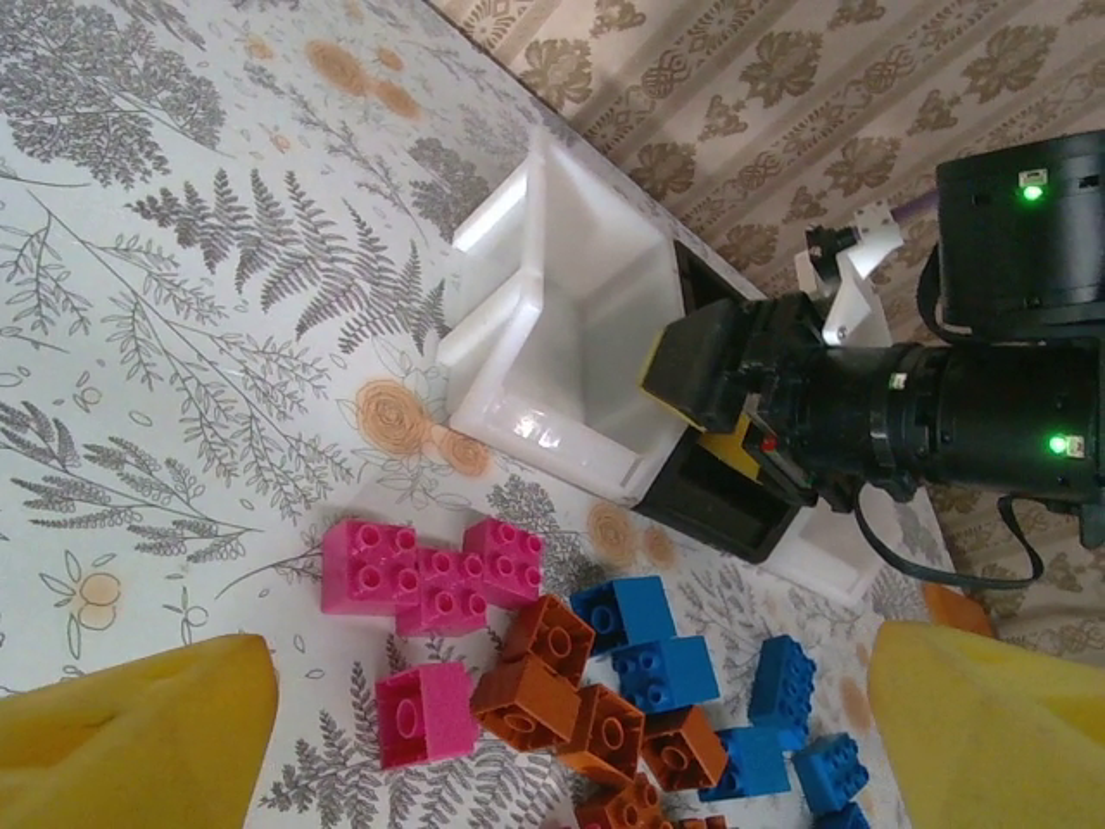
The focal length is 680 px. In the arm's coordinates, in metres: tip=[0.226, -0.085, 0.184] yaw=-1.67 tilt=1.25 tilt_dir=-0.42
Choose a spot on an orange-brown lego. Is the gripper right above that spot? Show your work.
Orange-brown lego: pixel (684, 752)
Going straight down, the gripper lands at: (165, 806)
Gap right in the image ~ 0.212 m
Gap up in the image ~ 0.039 m
Image right, in the arm's axes = (cos(yaw), sin(yaw)) = (cos(-1.67), sin(-1.67)) = (-0.099, -0.995)
Image up, in the arm's axes = (-sin(yaw), cos(yaw)) = (0.995, -0.099)
Move = gap right * image right + gap up * image up = 0.212 * (-0.099, -0.995) + 0.039 * (0.995, -0.099) = (0.018, -0.215) m
New position = tip + move = (0.226, -0.085) + (0.018, -0.215) = (0.244, -0.300) m
Length of the move = sqrt(0.018**2 + (-0.215)**2) = 0.216 m
Lined up (within 0.02 m)? 0.216 >= 0.02, so no
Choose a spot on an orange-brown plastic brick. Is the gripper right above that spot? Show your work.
Orange-brown plastic brick: pixel (524, 703)
Going straight down, the gripper lands at: (165, 806)
Gap right in the image ~ 0.107 m
Gap up in the image ~ 0.042 m
Image right, in the arm's axes = (cos(yaw), sin(yaw)) = (cos(-1.67), sin(-1.67)) = (-0.099, -0.995)
Image up, in the arm's axes = (-sin(yaw), cos(yaw)) = (0.995, -0.099)
Move = gap right * image right + gap up * image up = 0.107 * (-0.099, -0.995) + 0.042 * (0.995, -0.099) = (0.031, -0.111) m
New position = tip + move = (0.226, -0.085) + (0.031, -0.111) = (0.257, -0.196) m
Length of the move = sqrt(0.031**2 + (-0.111)**2) = 0.115 m
Lined up (within 0.02 m)? 0.115 >= 0.02, so no
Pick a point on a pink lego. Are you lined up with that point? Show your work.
Pink lego: pixel (427, 724)
Going straight down, the gripper lands at: (165, 806)
Gap right in the image ~ 0.066 m
Gap up in the image ~ 0.028 m
Image right, in the arm's axes = (cos(yaw), sin(yaw)) = (cos(-1.67), sin(-1.67)) = (-0.099, -0.995)
Image up, in the arm's axes = (-sin(yaw), cos(yaw)) = (0.995, -0.099)
Move = gap right * image right + gap up * image up = 0.066 * (-0.099, -0.995) + 0.028 * (0.995, -0.099) = (0.021, -0.068) m
New position = tip + move = (0.226, -0.085) + (0.021, -0.068) = (0.247, -0.153) m
Length of the move = sqrt(0.021**2 + (-0.068)**2) = 0.071 m
Lined up (within 0.02 m)? 0.071 >= 0.02, so no
